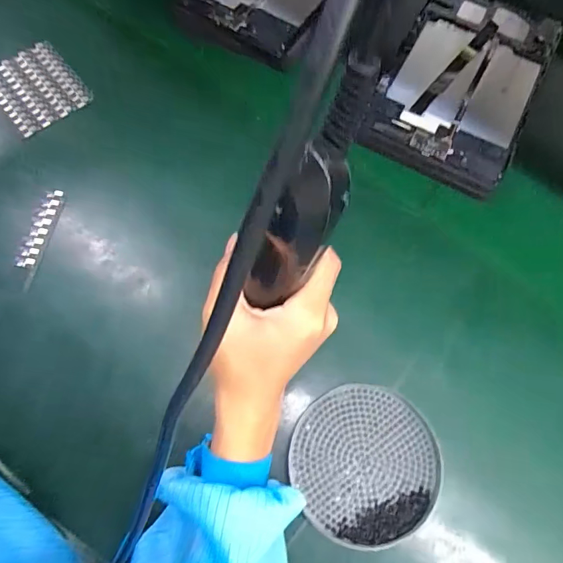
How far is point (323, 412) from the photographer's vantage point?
0.34 m

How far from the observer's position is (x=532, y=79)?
0.45 metres

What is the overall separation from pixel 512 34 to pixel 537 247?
0.24 m

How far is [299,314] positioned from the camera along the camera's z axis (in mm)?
234

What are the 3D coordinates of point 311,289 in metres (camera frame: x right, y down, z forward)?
(0.017, 0.004, 0.235)

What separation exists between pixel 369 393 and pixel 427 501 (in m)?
0.09

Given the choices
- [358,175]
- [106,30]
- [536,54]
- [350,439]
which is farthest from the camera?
[106,30]

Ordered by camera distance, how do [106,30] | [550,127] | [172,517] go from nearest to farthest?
[172,517] → [106,30] → [550,127]

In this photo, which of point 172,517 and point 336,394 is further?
point 336,394

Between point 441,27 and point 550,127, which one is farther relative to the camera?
point 550,127

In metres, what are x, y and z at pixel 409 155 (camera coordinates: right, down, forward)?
(0.124, -0.121, 0.410)

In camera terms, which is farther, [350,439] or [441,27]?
[441,27]

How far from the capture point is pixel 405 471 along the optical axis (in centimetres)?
32.3

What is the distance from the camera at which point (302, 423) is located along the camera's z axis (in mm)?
332

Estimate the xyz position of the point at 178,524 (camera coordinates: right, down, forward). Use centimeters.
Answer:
(-7.1, 16.6, 28.5)

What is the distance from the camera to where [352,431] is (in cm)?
33.2

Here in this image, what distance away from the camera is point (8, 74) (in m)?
0.43

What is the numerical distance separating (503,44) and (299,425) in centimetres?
44.9

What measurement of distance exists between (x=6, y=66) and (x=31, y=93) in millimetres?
39

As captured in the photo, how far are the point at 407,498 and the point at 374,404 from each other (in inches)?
2.82

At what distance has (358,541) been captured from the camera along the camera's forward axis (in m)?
0.30

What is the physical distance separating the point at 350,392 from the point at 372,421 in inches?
1.08

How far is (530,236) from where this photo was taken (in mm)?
408
